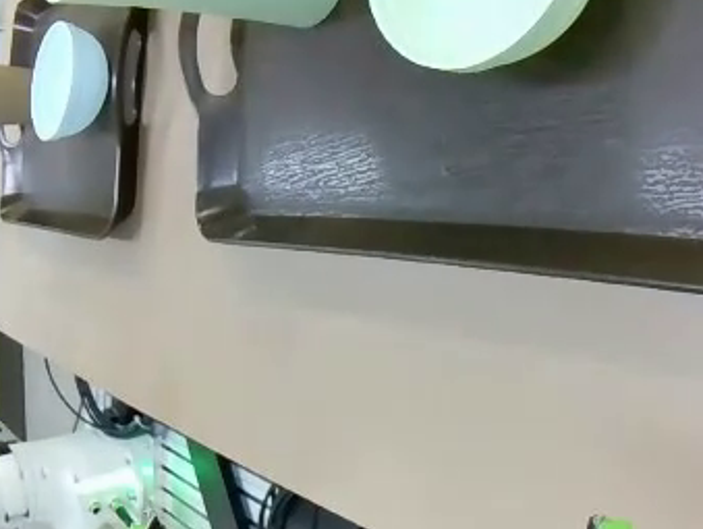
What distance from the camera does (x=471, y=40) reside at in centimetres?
29.9

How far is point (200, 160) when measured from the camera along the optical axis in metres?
0.510

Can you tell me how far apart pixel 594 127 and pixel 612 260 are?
0.061m

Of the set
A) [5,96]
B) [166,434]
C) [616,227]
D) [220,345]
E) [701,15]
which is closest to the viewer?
[701,15]

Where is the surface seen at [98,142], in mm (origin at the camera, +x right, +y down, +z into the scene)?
(-245, -122, 701)

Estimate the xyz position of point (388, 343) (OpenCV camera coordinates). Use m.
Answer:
(0.020, 0.043, 0.409)

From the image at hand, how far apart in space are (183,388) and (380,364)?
0.233m

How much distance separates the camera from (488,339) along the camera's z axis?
358mm

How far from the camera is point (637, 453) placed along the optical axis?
0.295 meters

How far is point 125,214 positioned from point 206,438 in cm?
21.8

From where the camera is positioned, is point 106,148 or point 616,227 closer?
point 616,227

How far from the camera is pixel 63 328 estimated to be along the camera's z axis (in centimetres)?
79.3

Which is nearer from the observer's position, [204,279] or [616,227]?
[616,227]

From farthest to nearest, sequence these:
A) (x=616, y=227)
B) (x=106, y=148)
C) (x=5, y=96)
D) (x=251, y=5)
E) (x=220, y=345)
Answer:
1. (x=5, y=96)
2. (x=106, y=148)
3. (x=220, y=345)
4. (x=251, y=5)
5. (x=616, y=227)

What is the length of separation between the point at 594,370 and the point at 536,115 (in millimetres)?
116

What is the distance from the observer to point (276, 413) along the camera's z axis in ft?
1.605

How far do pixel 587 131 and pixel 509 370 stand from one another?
11.7cm

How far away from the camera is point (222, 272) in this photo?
0.536 m

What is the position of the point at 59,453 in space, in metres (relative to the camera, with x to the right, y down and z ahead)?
(-0.389, 0.244, 0.925)

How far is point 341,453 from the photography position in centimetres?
44.1

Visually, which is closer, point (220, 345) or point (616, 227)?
point (616, 227)

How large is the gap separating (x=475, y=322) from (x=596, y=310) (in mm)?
68

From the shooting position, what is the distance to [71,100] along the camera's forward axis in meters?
0.633
